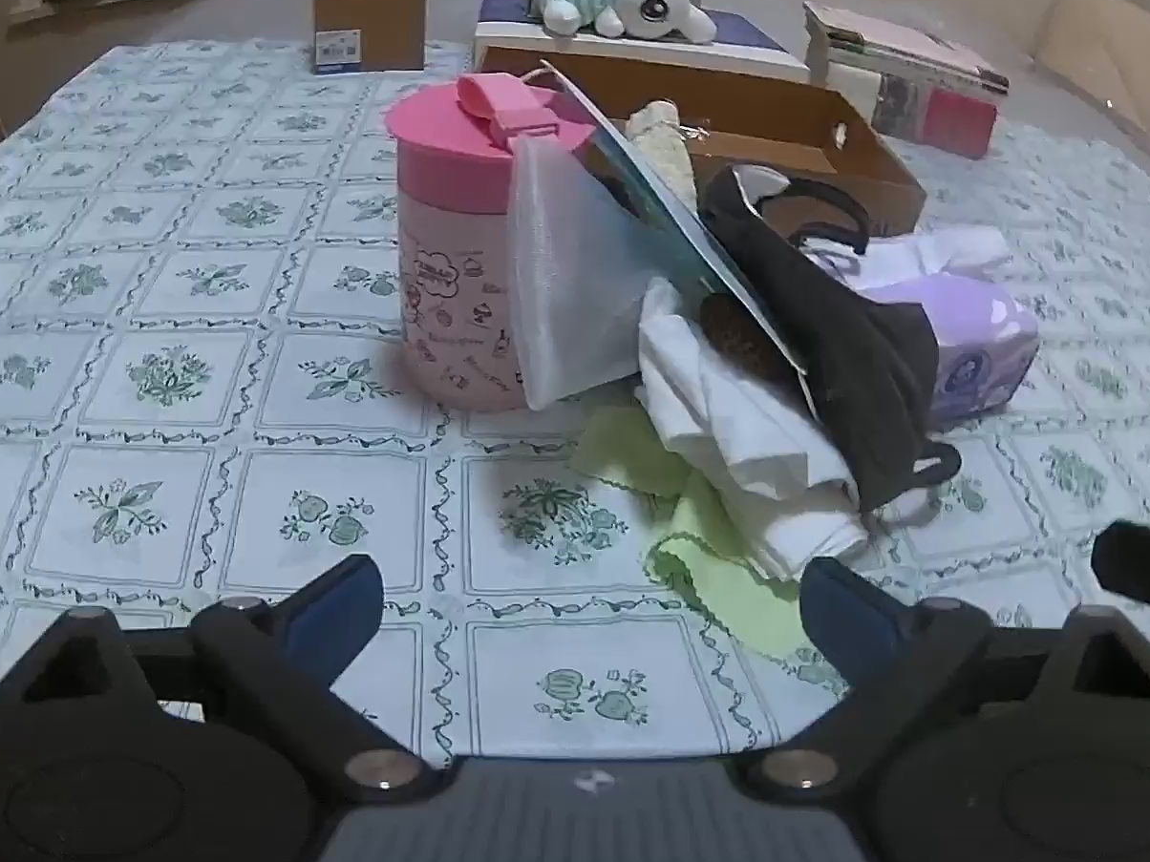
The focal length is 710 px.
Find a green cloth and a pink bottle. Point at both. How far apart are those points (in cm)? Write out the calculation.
Green cloth: pixel (698, 552), depth ≈ 28.1 cm
Pink bottle: pixel (455, 134), depth ≈ 26.8 cm
Offset in the image plane ≈ 19.4 cm
Depth offset = 28.1 − 26.8 = 1.3 cm
Total distance = √(offset in the image plane² + depth offset²) = √(19.4² + 1.3²) = 19.4 cm
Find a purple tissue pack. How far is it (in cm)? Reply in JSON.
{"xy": [985, 332], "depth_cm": 33.1}
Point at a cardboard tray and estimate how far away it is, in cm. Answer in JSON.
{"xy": [799, 129], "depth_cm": 63.7}
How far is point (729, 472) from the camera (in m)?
0.275
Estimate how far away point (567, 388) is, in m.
0.258
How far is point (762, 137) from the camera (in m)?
0.643
